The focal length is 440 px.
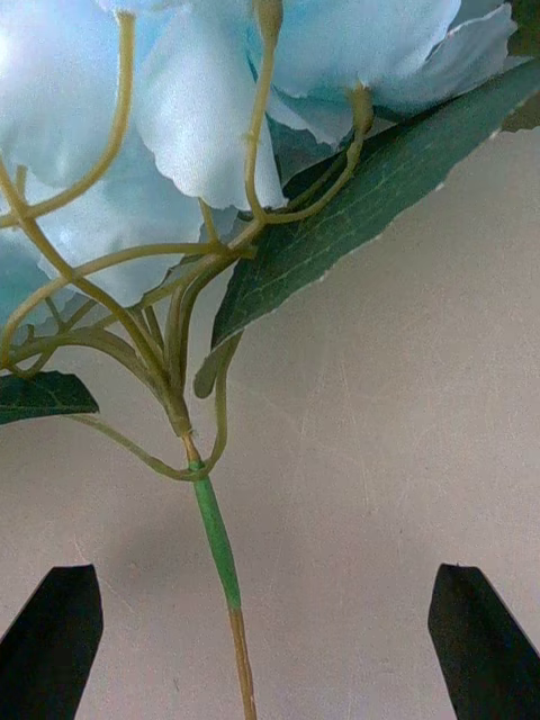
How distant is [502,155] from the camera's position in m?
0.132

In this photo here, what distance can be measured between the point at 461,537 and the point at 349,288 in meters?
0.075

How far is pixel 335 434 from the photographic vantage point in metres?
0.122

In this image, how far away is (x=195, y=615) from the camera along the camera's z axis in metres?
0.116

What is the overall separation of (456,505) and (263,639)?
6.3 centimetres

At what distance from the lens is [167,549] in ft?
0.388

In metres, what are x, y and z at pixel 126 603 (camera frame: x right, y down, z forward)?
(-0.038, 0.065, 0.116)

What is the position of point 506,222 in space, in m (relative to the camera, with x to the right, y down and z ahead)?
(0.071, -0.041, 0.130)

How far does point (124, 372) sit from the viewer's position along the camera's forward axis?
0.123 metres

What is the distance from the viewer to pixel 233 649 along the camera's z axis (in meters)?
0.116

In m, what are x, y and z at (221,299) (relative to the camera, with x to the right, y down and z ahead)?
(-0.013, -0.017, 0.125)

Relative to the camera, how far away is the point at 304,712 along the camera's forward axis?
11.4 cm

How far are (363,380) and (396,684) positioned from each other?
0.081 metres

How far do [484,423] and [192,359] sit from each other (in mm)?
84

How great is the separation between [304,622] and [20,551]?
0.257ft

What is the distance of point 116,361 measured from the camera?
0.124 m

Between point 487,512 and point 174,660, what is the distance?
0.093 meters

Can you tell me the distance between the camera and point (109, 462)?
0.395 feet
